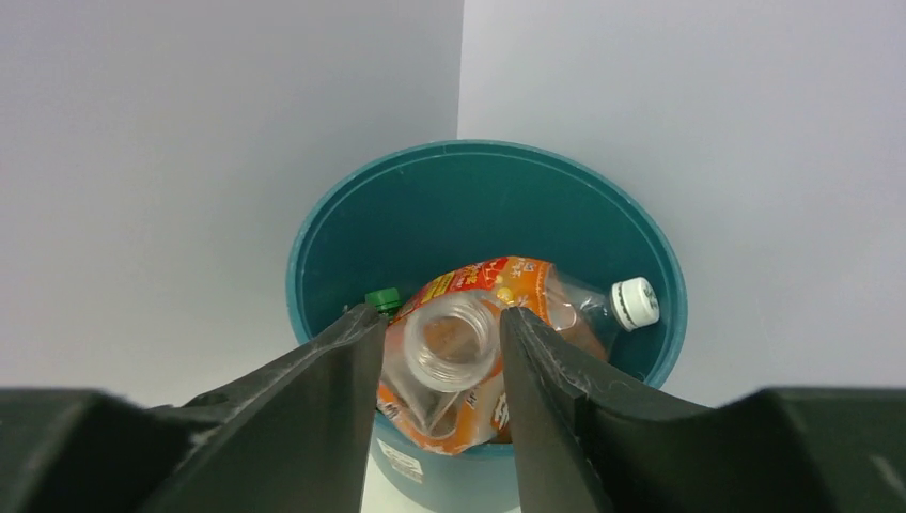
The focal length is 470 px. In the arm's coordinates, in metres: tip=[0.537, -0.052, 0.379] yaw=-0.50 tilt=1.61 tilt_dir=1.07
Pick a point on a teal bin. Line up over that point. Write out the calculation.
Teal bin: pixel (481, 183)
Spot straight below the gripper: (440, 437)
Gap right in the image ~ 0.032 m
Gap up in the image ~ 0.217 m
Image right, in the arm's axes = (cos(yaw), sin(yaw)) = (cos(-0.50), sin(-0.50)) = (0.878, -0.479)
Image up, in the arm's axes = (-sin(yaw), cos(yaw)) = (0.479, 0.878)
Move = gap right * image right + gap up * image up = 0.032 * (0.878, -0.479) + 0.217 * (0.479, 0.878) = (0.132, 0.175) m
Target = tip + move = (0.537, -0.052) + (0.132, 0.175) = (0.669, 0.123) m
Distance to move = sqrt(0.132**2 + 0.175**2) = 0.219 m
Lined up already (within 0.02 m)? 0.219 >= 0.02, so no
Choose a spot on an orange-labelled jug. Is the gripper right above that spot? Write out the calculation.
Orange-labelled jug: pixel (503, 279)
Spot straight below the gripper: (440, 437)
Gap right in the image ~ 0.042 m
Gap up in the image ~ 0.113 m
Image right, in the arm's axes = (cos(yaw), sin(yaw)) = (cos(-0.50), sin(-0.50)) = (0.878, -0.479)
Image up, in the arm's axes = (-sin(yaw), cos(yaw)) = (0.479, 0.878)
Move = gap right * image right + gap up * image up = 0.042 * (0.878, -0.479) + 0.113 * (0.479, 0.878) = (0.091, 0.079) m
Target = tip + move = (0.537, -0.052) + (0.091, 0.079) = (0.628, 0.027) m
Distance to move = sqrt(0.091**2 + 0.079**2) = 0.121 m
Lined up (within 0.02 m)? 0.121 >= 0.02, so no
